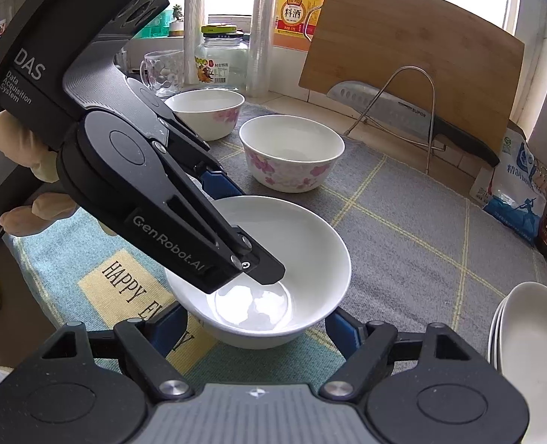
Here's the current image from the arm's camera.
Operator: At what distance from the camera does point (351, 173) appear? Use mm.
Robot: It's roughly 347mm from the lens.
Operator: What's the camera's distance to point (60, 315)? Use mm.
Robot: Approximately 161mm.
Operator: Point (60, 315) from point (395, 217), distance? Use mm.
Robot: It comes to 340mm.
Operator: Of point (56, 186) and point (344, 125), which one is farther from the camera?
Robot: I'd go with point (344, 125).
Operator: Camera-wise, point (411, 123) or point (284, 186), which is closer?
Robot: Going with point (284, 186).
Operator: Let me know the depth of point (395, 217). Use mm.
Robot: 295mm from the camera.
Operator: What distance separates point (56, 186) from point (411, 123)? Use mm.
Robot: roughly 446mm
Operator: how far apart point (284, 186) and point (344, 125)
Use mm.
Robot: About 274mm.
